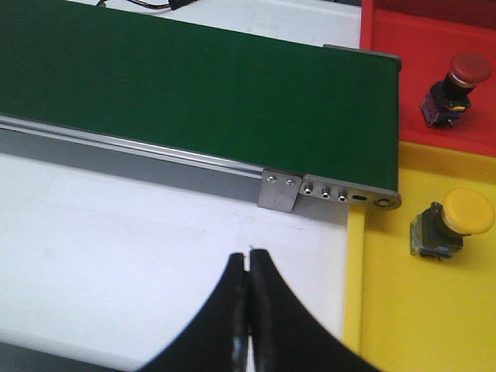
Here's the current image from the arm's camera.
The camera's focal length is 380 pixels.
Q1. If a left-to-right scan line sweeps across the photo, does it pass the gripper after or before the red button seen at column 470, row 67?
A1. before

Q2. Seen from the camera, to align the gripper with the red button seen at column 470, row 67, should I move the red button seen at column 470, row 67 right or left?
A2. left

